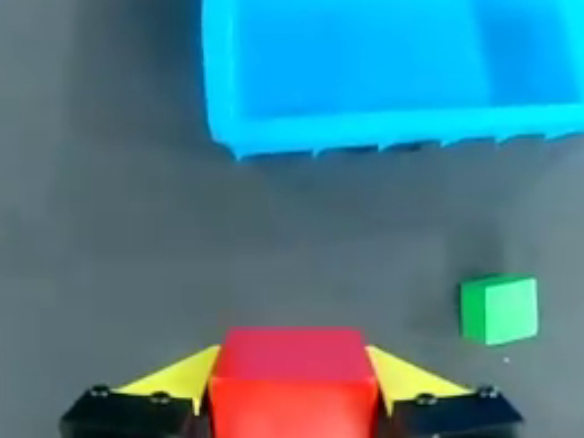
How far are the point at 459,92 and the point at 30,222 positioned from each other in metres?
0.241

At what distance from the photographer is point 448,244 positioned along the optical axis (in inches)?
9.28

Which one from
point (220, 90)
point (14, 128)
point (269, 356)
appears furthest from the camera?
point (14, 128)

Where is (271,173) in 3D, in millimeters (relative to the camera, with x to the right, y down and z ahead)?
(-10, -23, 233)

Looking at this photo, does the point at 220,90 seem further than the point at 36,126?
No

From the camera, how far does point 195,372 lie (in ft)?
0.334

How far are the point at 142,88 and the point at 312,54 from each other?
91mm

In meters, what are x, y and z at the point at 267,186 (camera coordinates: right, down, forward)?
(-0.012, -0.016, 0.232)

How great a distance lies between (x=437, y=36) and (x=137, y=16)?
0.549 feet

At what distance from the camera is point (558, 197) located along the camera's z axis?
0.241m

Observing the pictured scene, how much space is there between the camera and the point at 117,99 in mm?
231

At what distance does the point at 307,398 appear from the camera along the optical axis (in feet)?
0.297

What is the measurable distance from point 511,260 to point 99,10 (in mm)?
269

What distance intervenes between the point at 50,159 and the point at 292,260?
0.454 feet

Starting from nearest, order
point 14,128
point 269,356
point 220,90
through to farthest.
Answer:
point 269,356 < point 220,90 < point 14,128

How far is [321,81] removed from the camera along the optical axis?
23.2cm

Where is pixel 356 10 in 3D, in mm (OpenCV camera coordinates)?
(35, -112, 235)

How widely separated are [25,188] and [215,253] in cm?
11.1

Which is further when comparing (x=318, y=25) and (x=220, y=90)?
(x=318, y=25)

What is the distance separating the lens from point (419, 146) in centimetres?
23.7

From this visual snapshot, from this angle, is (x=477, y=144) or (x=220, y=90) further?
(x=477, y=144)

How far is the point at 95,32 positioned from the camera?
9.12 inches

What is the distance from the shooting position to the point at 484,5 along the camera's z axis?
0.788 feet
